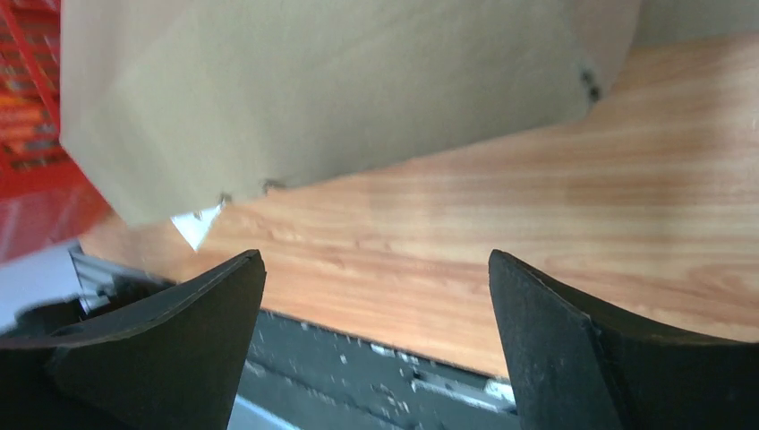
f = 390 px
- Quick check: fingertips to the red basket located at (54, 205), along the approach axis, how far? Reply in plain English.
- Looks like 6.8 in.
- Sideways move to line up with the red basket, please. Reply in plain English.
- That's 12.8 in to the left.
